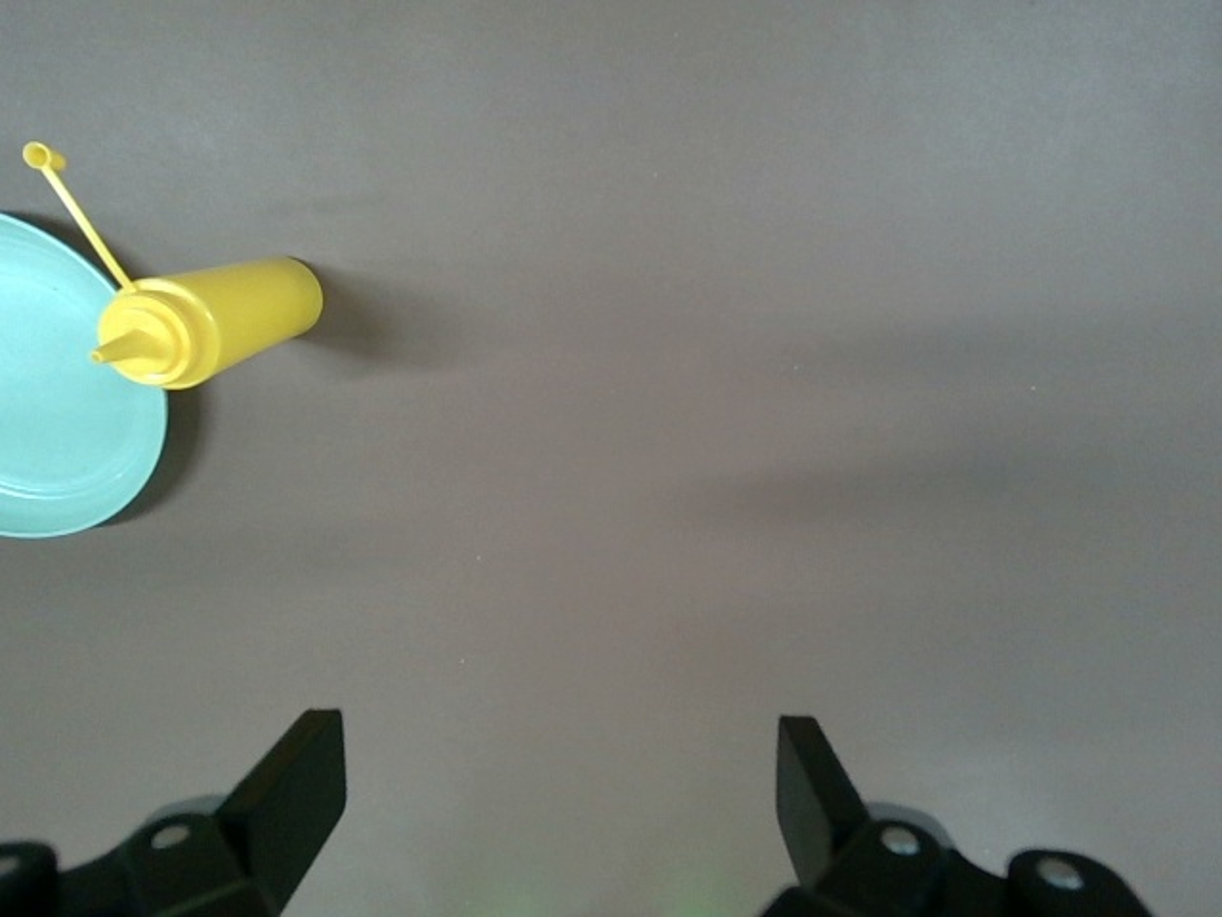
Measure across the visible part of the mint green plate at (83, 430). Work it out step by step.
Actual size ≈ 16.8 cm
Edges: (83, 258), (83, 528)
Size in pixels = 528 - 258 = 270 px
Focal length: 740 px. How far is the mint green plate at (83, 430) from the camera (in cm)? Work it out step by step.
Depth = focal length * actual size / size in pixels = 740 * 16.8 / 270 = 46.0 cm
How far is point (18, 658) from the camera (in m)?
0.52
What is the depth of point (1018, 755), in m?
0.57
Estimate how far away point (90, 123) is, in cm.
41.0
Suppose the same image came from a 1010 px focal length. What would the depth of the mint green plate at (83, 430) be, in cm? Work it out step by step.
Depth = focal length * actual size / size in pixels = 1010 * 16.8 / 270 = 62.8 cm
